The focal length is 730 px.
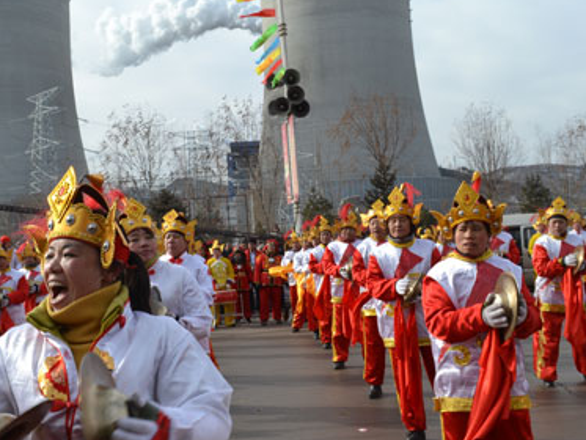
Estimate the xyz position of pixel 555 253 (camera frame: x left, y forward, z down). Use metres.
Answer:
(-3.28, 9.43, 0.43)

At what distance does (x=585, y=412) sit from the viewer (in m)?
7.36

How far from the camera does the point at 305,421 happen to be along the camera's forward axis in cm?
755

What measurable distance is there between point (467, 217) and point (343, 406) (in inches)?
165

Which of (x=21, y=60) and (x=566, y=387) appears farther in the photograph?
(x=21, y=60)

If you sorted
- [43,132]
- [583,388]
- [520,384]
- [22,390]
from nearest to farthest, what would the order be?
1. [22,390]
2. [520,384]
3. [583,388]
4. [43,132]

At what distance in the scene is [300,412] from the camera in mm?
8032

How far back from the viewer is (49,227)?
8.64 ft

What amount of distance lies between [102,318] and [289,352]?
36.3ft

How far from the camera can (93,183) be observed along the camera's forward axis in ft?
8.84

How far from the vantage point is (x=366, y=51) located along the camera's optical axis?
3624 centimetres

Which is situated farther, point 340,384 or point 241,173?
point 241,173

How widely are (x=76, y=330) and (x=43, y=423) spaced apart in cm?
31

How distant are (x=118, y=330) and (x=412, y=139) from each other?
113 ft

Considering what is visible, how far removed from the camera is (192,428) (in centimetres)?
195

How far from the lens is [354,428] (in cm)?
714

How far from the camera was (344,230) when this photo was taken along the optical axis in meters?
12.1

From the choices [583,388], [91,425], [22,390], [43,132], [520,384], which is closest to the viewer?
[91,425]

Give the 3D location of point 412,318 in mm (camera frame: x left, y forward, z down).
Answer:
(-1050, 6543, 868)

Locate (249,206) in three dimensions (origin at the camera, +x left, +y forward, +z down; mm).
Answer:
(2532, 41910, -762)

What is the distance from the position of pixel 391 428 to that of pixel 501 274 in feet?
11.5

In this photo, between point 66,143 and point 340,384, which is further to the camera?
point 66,143

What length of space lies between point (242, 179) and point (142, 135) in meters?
7.97
